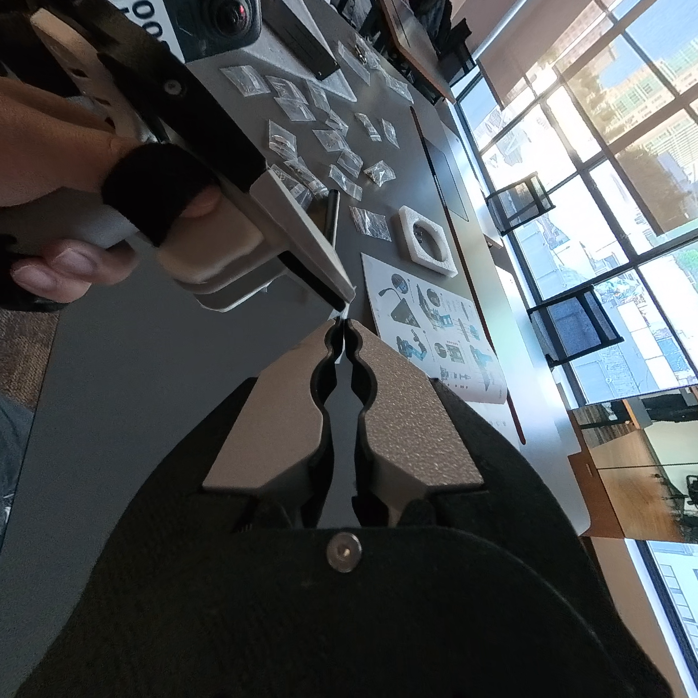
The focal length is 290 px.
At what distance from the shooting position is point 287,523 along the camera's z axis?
0.058 metres

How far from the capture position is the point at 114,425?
0.187 meters

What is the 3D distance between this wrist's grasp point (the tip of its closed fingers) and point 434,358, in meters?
0.282

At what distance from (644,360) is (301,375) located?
371.9cm

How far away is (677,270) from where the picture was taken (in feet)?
8.365

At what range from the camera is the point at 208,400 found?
8.89 inches

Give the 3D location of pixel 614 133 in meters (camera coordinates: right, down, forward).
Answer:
(2.717, -2.210, 3.000)

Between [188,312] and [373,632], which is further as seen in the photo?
[188,312]

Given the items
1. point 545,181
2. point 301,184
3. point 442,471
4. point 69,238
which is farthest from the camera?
point 545,181

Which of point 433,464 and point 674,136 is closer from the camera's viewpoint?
point 433,464

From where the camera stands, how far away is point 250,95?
0.397m

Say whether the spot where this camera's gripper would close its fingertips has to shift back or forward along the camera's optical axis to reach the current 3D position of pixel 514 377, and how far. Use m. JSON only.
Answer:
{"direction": "forward", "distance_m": 0.417}

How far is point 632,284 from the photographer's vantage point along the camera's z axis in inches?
109.21

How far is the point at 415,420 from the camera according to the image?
0.080m

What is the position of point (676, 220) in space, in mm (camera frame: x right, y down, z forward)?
(2890, -1133, 2583)

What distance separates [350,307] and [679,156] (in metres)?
4.062

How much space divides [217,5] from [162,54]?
8.1cm

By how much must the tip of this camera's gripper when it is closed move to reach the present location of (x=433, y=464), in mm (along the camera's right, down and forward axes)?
(22, 40, -84)

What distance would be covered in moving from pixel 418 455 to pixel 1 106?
0.512 feet

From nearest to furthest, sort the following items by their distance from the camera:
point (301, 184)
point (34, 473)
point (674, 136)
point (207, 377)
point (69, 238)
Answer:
point (69, 238)
point (34, 473)
point (207, 377)
point (301, 184)
point (674, 136)

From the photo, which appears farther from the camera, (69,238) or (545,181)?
(545,181)

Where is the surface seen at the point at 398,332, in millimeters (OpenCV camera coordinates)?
(65, -22, 386)

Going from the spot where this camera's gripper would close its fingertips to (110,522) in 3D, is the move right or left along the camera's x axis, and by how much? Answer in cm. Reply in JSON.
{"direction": "left", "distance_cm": 13.7}

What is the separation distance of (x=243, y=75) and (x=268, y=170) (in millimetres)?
430

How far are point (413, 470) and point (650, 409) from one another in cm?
304.4

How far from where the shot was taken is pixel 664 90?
2728 mm

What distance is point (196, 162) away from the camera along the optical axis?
10.9cm
